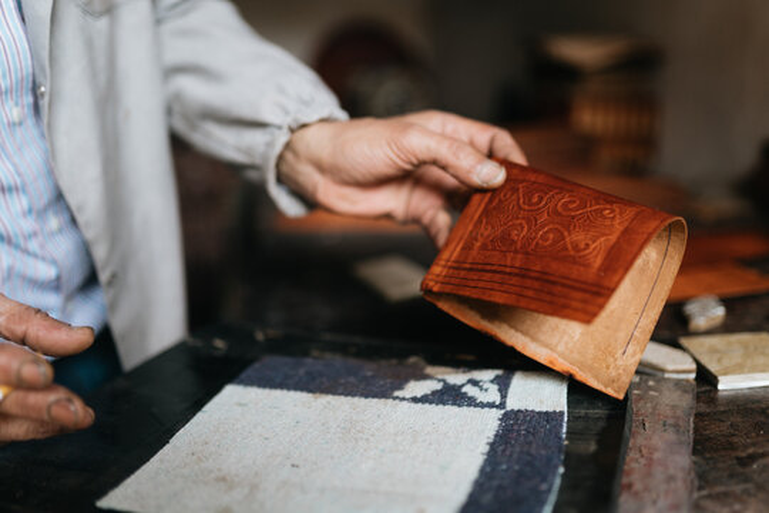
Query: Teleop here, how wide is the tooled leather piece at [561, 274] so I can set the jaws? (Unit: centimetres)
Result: Roughly 15.0 centimetres.
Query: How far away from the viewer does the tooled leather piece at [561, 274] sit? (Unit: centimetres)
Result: Roughly 55.5 centimetres.
